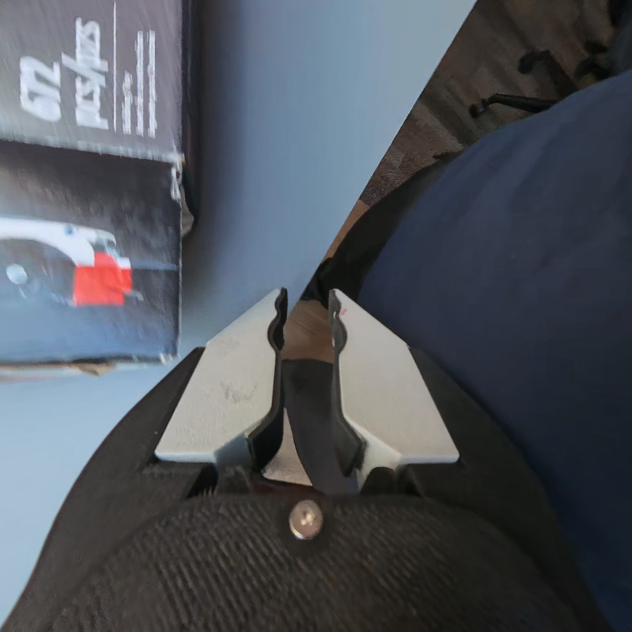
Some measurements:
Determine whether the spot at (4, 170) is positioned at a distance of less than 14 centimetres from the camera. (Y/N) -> Y
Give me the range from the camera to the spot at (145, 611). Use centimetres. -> Close to 3.9 centimetres.
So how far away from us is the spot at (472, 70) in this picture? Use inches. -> That's 49.3 inches.
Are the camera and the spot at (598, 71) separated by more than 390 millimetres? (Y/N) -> Y
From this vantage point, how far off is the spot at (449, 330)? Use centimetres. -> It's about 12.6 centimetres away.
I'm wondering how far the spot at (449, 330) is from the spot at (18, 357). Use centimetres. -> I'd say 14.8 centimetres.
